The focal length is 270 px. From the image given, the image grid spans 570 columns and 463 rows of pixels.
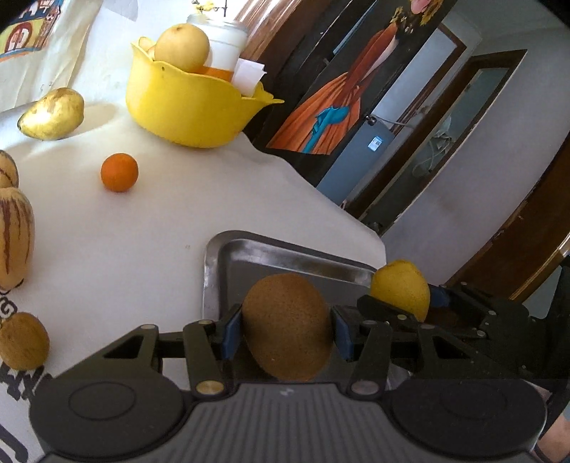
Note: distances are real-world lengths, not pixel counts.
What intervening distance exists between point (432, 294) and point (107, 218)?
276 millimetres

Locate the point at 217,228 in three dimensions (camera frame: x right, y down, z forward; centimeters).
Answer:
(-6.2, -1.7, 22.5)

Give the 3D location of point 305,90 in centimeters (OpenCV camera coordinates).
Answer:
(4.9, -43.3, 63.8)

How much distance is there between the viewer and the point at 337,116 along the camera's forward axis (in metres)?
0.93

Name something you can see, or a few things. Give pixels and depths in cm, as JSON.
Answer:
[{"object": "brown kiwi", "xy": [287, 328], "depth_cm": 12.5}, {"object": "metal tray", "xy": [221, 271], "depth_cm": 18.6}]

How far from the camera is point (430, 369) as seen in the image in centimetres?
5.9

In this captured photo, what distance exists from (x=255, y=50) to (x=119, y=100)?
0.22 metres

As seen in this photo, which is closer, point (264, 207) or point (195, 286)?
point (195, 286)

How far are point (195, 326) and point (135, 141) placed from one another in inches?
9.66

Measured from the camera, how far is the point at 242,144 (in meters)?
0.40

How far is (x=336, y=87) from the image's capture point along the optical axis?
0.74 metres

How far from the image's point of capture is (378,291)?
8.11 inches

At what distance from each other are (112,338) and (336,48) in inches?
30.79

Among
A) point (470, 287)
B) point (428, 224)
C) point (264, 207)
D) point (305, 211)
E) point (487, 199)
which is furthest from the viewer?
point (428, 224)

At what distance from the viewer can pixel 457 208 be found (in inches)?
41.26

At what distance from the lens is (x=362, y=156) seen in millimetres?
1691

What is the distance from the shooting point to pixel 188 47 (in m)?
0.18

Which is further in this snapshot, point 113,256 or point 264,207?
point 264,207
